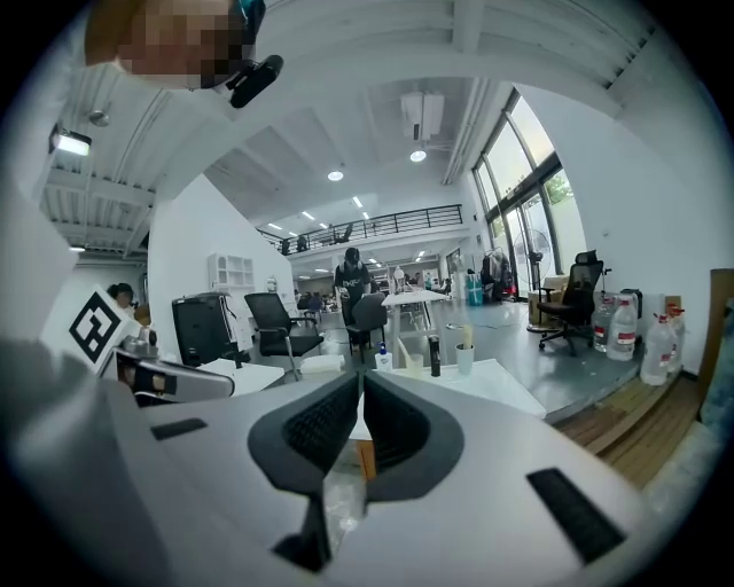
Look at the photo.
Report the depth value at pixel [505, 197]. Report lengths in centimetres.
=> 326.5cm
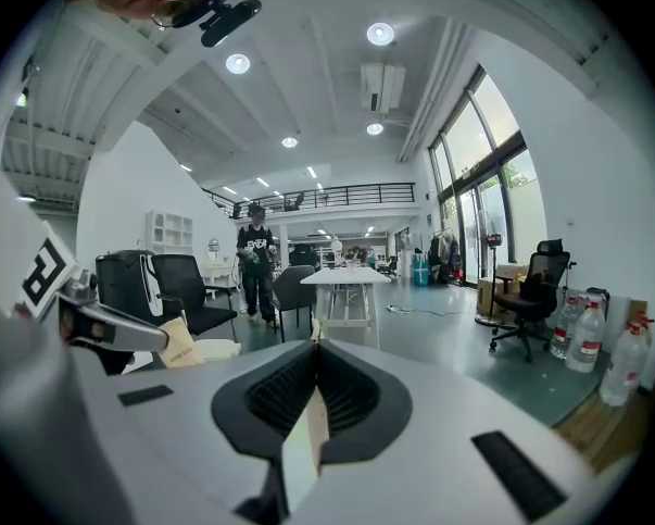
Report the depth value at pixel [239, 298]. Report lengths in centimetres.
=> 355.4cm
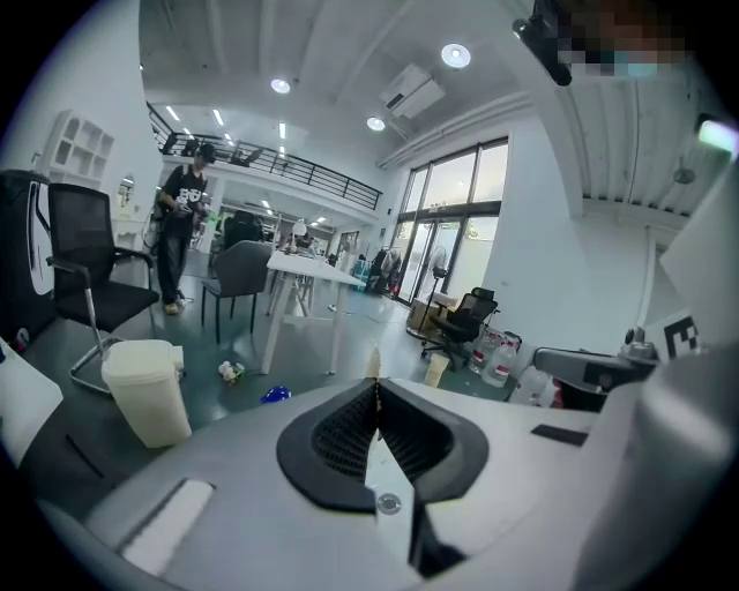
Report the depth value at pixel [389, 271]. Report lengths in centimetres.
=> 462.9cm
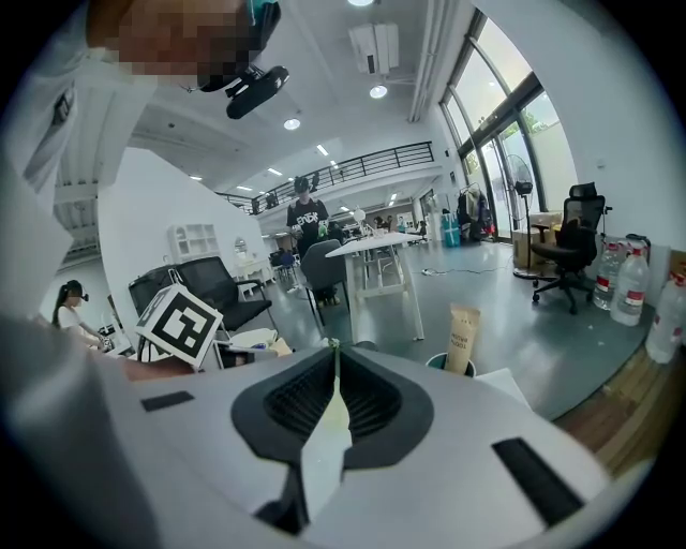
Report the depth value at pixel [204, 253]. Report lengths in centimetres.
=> 268.7cm
